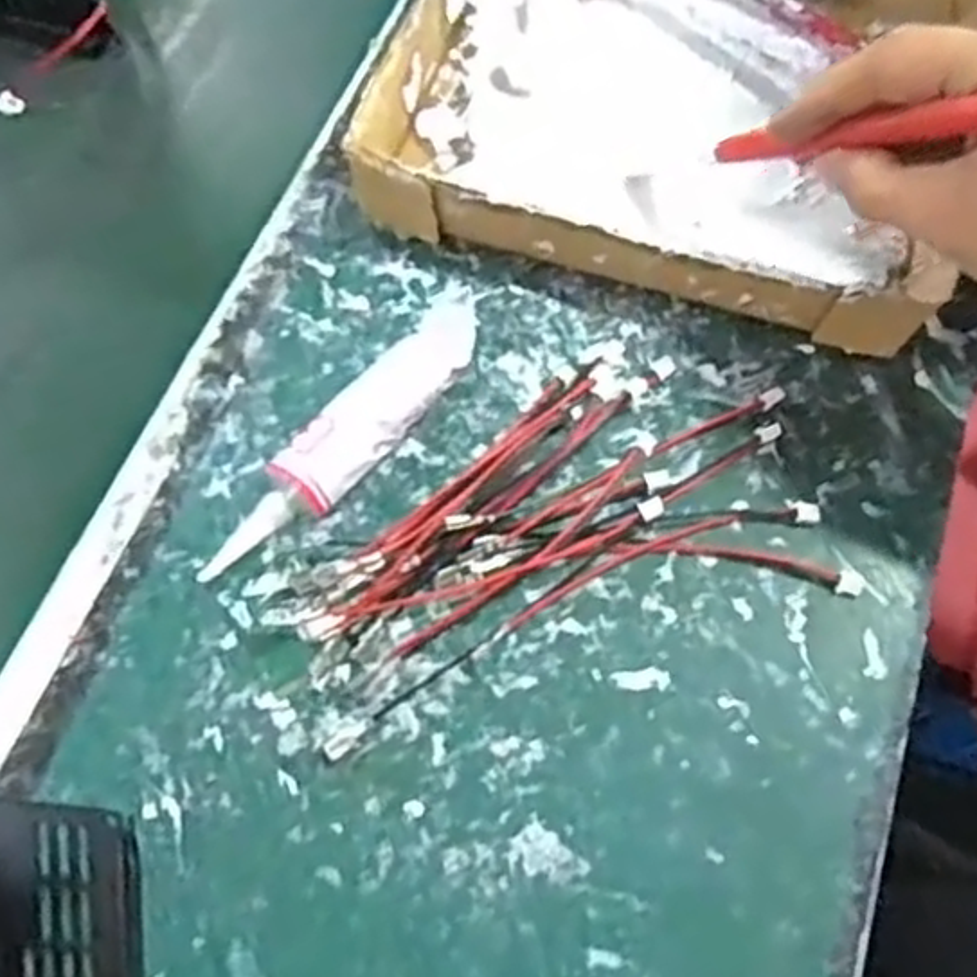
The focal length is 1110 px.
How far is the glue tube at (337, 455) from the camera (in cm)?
38.8
